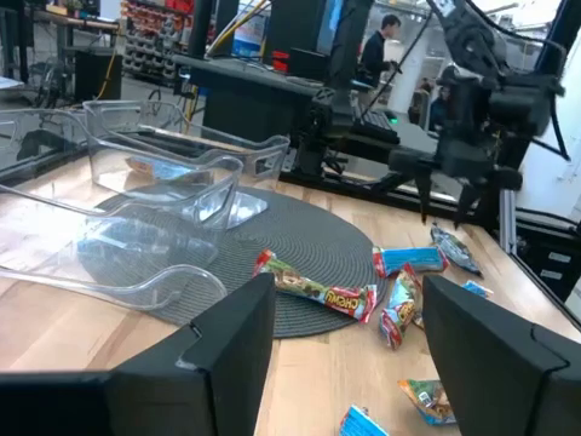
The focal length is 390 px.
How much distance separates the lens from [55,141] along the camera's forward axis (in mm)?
522

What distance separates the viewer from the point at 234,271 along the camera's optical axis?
347 mm

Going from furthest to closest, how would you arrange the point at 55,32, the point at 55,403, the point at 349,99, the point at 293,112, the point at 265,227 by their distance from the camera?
the point at 55,32, the point at 293,112, the point at 349,99, the point at 265,227, the point at 55,403

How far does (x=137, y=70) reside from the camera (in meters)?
3.318

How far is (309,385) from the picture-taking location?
255 millimetres

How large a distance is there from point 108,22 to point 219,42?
9.328 ft

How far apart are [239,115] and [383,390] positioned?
0.630 m

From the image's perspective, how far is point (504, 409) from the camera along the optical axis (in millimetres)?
65

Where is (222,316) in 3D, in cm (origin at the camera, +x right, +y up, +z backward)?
(-1.3, -2.0, -7.9)

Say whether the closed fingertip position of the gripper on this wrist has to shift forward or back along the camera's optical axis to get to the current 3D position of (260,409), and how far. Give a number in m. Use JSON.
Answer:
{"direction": "forward", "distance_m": 0.126}

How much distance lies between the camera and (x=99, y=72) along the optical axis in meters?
2.916

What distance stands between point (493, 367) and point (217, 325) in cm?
5.1

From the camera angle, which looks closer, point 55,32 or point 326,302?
point 326,302

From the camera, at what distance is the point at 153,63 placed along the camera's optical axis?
3283 millimetres

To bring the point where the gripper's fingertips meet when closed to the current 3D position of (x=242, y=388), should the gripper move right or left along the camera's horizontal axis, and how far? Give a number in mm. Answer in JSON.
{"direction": "left", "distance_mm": 26}

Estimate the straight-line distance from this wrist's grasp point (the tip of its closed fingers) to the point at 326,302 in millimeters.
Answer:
226

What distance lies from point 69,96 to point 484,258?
3311 millimetres

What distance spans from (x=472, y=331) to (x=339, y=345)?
22.9 cm

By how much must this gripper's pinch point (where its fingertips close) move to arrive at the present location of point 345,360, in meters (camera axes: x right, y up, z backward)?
(0.023, -0.082, -0.171)

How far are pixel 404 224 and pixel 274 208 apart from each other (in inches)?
7.00

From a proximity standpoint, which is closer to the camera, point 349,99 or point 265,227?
point 265,227

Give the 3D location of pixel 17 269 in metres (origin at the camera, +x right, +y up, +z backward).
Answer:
(-0.204, -0.039, -0.302)

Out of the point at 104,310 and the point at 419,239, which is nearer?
the point at 104,310

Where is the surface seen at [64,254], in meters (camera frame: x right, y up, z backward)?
(-0.182, -0.030, -0.325)

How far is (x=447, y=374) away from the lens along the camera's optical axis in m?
0.086

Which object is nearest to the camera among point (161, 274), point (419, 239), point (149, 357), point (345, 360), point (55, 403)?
point (55, 403)

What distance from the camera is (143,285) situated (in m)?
0.306
